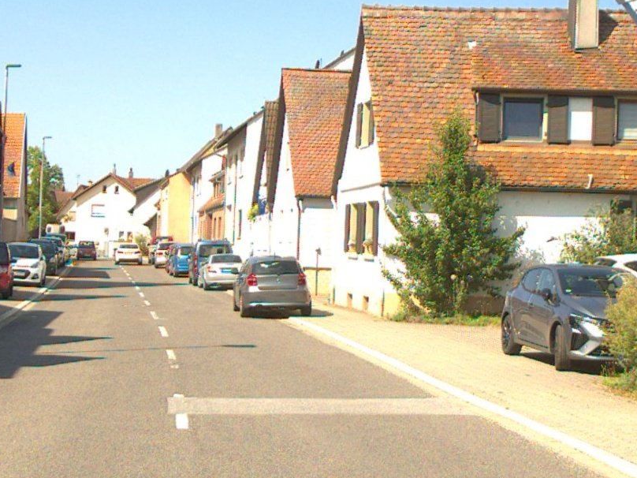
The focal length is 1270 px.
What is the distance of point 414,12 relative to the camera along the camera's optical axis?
34014 mm

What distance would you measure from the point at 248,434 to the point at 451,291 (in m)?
19.2

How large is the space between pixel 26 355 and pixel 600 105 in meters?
17.1

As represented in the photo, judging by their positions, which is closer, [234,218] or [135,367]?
[135,367]

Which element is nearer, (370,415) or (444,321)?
(370,415)

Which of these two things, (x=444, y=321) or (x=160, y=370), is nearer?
(x=160, y=370)

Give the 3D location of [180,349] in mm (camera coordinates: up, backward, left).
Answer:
(-1714, -20634, 2245)

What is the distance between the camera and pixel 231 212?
72.0m

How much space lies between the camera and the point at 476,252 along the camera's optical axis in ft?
96.4

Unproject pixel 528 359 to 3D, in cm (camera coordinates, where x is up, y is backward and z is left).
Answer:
(-172, -1922, -316)

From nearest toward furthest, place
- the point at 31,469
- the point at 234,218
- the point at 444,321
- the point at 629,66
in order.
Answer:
the point at 31,469
the point at 444,321
the point at 629,66
the point at 234,218

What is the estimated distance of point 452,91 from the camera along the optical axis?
106 ft

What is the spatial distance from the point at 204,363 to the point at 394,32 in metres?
17.0

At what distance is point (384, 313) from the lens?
101 ft

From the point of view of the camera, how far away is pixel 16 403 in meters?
13.3

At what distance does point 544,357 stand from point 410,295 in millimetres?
11062

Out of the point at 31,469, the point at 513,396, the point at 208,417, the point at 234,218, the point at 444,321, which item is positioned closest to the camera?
the point at 31,469

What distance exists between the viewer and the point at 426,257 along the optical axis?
3012 centimetres

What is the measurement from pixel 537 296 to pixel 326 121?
27525 mm

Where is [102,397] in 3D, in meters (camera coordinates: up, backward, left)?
(-1.68, -14.17, 2.41)

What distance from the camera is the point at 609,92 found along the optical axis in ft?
102

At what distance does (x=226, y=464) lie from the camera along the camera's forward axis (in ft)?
31.9

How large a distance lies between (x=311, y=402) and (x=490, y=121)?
18400 mm
